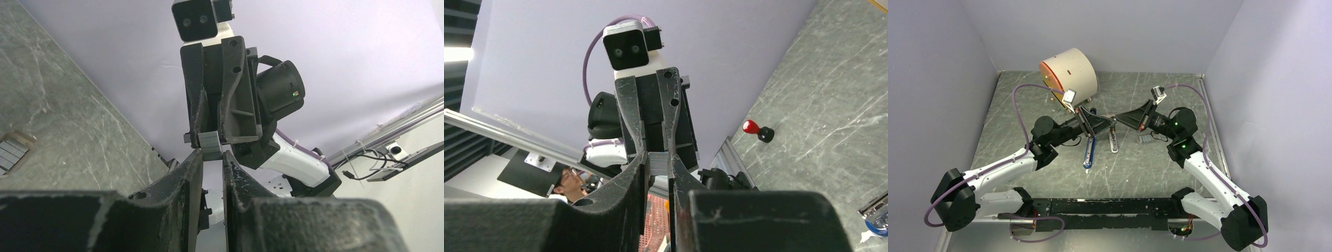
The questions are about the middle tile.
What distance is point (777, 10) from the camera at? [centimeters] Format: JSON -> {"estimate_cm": 69.1}
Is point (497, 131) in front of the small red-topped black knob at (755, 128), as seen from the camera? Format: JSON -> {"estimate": false}
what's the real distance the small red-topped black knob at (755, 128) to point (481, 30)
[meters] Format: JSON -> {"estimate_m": 0.846}
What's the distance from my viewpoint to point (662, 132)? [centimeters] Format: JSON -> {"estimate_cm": 22.4}
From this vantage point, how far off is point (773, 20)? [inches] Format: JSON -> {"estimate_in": 27.5}
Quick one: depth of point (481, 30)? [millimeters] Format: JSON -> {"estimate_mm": 711}
